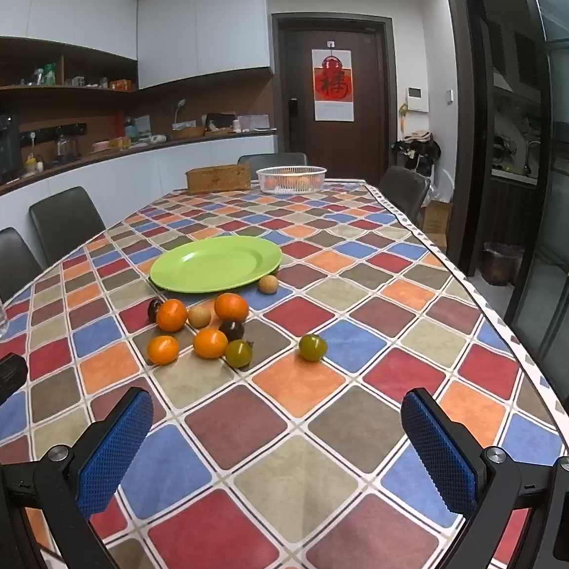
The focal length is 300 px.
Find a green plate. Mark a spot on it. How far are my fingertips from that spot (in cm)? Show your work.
Where the fingertips would meet: at (279, 382), depth ≈ 12.9 cm
Green plate: at (211, 265), depth ≈ 51.0 cm
Forward = object depth - fingertip depth = 51.0 - 12.9 = 38.1 cm
Right of the fingertips ≈ -11.4 cm
Down from the fingertips ≈ -9.4 cm
Distance = sqrt(forward^2 + right^2 + down^2) = sqrt(38.1^2 + (-11.4)^2 + (-9.4)^2) = 40.9 cm
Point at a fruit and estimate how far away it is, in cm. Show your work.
Location: (211, 342)
Edges: (192, 343), (228, 343)
Apparent span = 228 - 192 = 36 px
Real span ≈ 3.8 cm
Depth = focal length * real span / apparent span = 300 * 3.8 / 36 = 31.7 cm
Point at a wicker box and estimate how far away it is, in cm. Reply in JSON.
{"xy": [233, 176], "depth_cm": 112.2}
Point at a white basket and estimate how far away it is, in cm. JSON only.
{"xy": [279, 180], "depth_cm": 99.2}
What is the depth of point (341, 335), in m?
0.338
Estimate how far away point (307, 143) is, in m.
2.357
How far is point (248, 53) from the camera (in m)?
1.601
